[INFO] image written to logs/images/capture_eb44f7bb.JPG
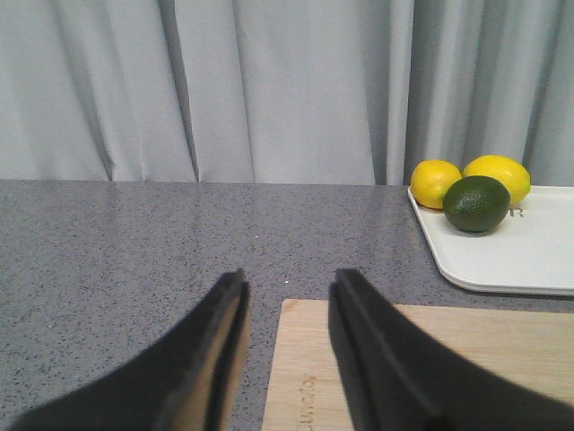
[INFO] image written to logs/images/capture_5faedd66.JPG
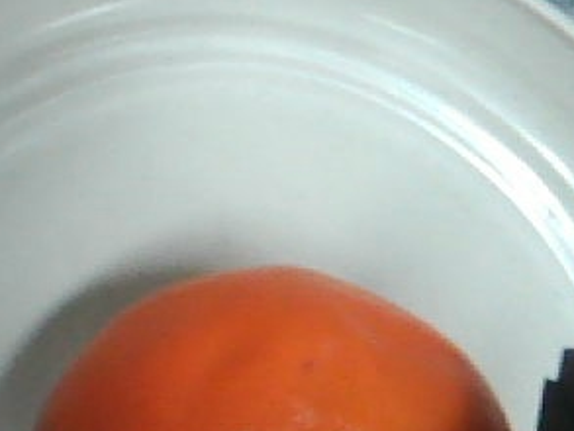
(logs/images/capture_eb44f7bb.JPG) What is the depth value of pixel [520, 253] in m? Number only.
0.480
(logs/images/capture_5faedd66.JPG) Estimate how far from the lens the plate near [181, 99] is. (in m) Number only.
0.174
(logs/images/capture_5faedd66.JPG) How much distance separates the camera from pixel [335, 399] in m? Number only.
0.116
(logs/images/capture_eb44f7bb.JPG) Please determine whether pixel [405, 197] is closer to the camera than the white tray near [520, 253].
No.
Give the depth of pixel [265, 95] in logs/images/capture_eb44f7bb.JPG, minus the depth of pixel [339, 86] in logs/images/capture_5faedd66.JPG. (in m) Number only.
0.469
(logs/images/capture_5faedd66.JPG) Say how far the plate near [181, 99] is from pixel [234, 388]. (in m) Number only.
0.073
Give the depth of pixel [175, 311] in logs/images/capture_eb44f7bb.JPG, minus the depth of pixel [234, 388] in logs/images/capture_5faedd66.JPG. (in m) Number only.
0.284
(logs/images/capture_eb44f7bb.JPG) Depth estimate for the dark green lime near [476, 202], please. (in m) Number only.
0.494
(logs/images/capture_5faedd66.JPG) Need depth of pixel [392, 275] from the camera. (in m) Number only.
0.187
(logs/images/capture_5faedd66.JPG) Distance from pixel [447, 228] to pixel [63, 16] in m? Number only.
0.084
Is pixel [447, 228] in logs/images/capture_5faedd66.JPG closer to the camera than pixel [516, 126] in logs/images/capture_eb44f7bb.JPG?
Yes.
